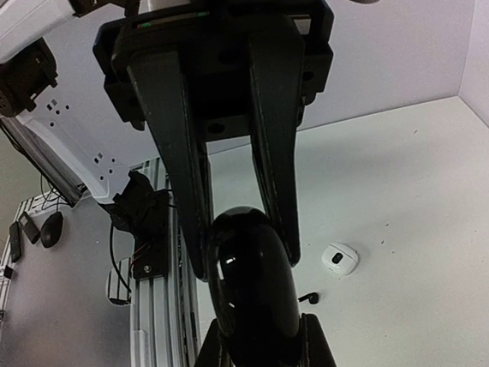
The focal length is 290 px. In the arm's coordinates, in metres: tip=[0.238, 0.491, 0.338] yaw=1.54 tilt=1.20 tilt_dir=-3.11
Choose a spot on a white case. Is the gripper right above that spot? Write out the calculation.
White case: pixel (340, 258)
Going straight down, the gripper lands at: (266, 332)
Offset right in the picture: about 0.062 m
Offset up in the picture: about 0.178 m
Picture right, in the arm's axes = (cos(yaw), sin(yaw)) = (cos(1.54), sin(1.54)) = (0.031, 1.000)
Picture up, in the arm's axes = (-sin(yaw), cos(yaw)) = (-1.000, 0.031)
Move = offset right * picture right + offset up * picture up = 0.062 * (0.031, 1.000) + 0.178 * (-1.000, 0.031) = (-0.176, 0.068) m
Goal = tip + move = (0.238, 0.491) + (-0.176, 0.068) = (0.062, 0.559) m
Length of the move = sqrt((-0.176)^2 + 0.068^2) = 0.189 m
Lined up (within 0.02 m)? 0.189 >= 0.02, so no
